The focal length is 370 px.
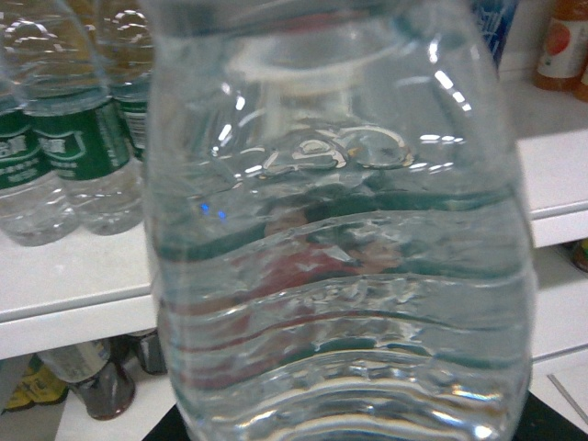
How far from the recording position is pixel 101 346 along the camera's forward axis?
45.0 cm

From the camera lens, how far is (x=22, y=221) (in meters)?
0.317

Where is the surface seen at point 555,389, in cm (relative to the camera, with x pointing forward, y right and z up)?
(56.6, 39.3, -24.8)

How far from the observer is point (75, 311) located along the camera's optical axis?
275 millimetres

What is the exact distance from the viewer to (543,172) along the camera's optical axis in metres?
0.398

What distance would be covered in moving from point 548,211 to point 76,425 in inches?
24.65

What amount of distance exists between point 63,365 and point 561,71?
2.633 feet

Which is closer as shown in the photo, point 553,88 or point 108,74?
point 108,74

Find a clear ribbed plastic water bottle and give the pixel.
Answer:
[340,249]

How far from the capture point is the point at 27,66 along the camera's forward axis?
0.835ft

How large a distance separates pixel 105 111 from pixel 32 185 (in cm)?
9.1

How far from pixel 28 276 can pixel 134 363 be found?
1.012ft

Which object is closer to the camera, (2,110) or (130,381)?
(2,110)

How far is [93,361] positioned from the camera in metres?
0.439

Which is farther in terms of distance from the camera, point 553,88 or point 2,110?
point 553,88

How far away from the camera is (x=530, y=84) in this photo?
0.627 metres

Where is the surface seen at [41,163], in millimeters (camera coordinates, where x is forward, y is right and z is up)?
(303, -216, 55)

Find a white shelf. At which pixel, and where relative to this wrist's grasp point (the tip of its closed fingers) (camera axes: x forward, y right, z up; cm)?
(83, 276), offset (19.9, -18.8, -1.6)

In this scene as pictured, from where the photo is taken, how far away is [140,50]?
273 mm
